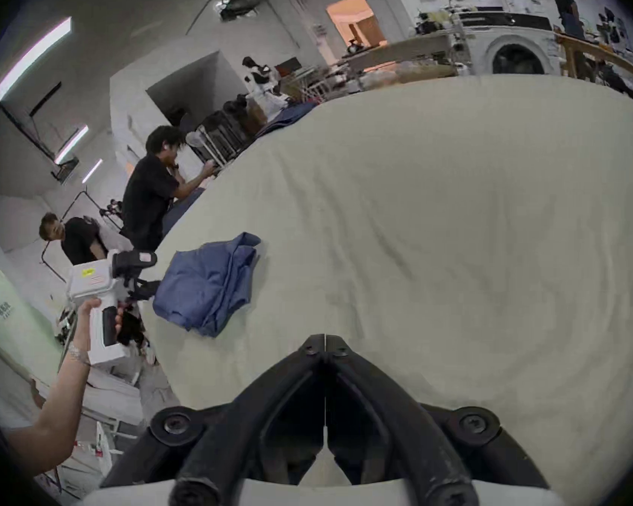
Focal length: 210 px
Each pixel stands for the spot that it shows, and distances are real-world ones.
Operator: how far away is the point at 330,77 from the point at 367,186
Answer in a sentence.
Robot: Taking depth into account, the point at 367,186 and the point at 330,77 are 3896 mm apart.
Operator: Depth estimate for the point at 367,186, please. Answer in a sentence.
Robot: The camera sees the point at 367,186 at a depth of 318 mm.
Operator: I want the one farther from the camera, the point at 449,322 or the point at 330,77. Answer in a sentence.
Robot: Of the point at 449,322 and the point at 330,77, the camera is farther from the point at 330,77.
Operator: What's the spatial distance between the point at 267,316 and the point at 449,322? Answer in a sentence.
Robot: A straight line from the point at 267,316 to the point at 449,322 would be 209 mm long.
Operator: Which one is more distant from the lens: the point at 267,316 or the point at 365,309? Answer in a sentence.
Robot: Between the point at 267,316 and the point at 365,309, the one lying at greater depth is the point at 267,316.
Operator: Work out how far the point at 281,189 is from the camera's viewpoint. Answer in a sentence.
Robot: From where the picture was taken, the point at 281,189 is about 451 mm away.
